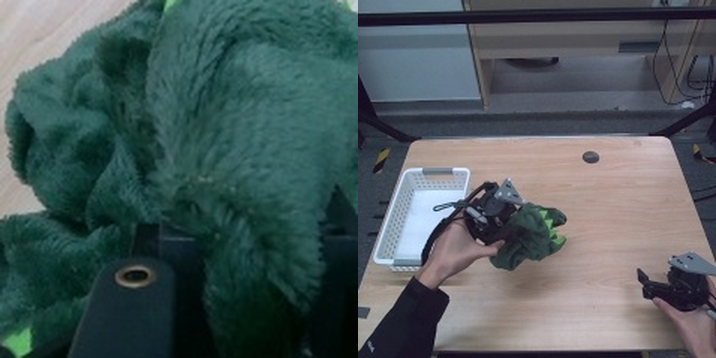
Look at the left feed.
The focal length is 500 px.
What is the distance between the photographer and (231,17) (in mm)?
83

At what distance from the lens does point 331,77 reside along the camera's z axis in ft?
0.29

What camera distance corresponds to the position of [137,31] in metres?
0.10

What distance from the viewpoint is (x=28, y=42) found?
319mm

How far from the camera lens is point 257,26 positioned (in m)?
0.08

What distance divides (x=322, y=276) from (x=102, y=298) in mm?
33

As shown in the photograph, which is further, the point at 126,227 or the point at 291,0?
the point at 126,227

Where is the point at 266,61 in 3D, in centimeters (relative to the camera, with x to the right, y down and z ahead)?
(1.5, -1.9, 8.2)

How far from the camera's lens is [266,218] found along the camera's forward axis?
7.4 cm

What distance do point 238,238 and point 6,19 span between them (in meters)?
0.30

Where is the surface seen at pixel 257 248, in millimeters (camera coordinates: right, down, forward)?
(12, 10, 76)

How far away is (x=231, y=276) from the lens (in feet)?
0.25

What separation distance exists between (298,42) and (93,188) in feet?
0.23

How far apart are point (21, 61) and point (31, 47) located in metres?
0.01

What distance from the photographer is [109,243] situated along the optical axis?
0.382ft

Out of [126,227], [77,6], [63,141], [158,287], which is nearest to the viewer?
[158,287]

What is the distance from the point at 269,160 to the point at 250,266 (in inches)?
0.64

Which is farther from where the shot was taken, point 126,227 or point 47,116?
point 47,116

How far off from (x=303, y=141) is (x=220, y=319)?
0.099 feet

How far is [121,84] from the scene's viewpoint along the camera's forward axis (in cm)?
11.3

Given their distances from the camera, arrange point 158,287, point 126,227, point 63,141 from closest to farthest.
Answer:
point 158,287
point 126,227
point 63,141

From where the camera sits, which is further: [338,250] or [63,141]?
[63,141]

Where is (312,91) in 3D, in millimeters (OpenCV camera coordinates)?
(22, -15, 83)
